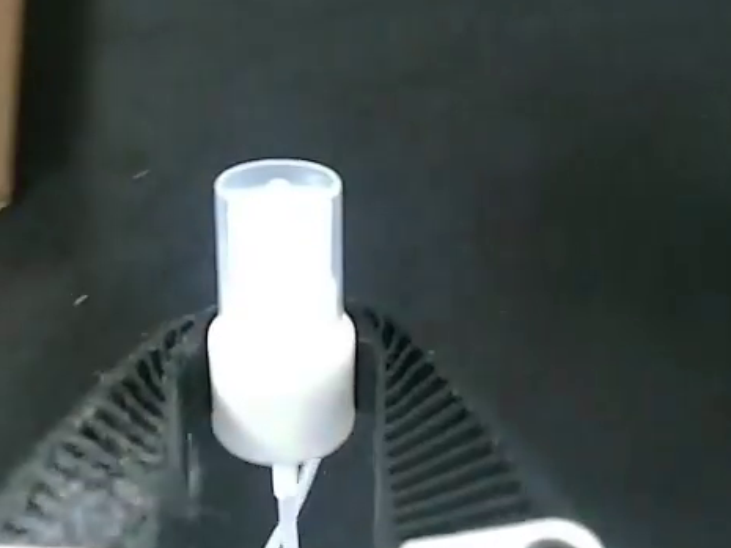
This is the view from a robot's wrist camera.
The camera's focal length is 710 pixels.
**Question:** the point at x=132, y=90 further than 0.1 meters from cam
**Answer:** yes

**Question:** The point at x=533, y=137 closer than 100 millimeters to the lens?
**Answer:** no

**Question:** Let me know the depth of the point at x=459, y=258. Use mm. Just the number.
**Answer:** 216

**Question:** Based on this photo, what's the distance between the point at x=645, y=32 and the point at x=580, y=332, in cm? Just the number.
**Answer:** 9

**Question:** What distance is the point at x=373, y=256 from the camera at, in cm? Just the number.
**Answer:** 22

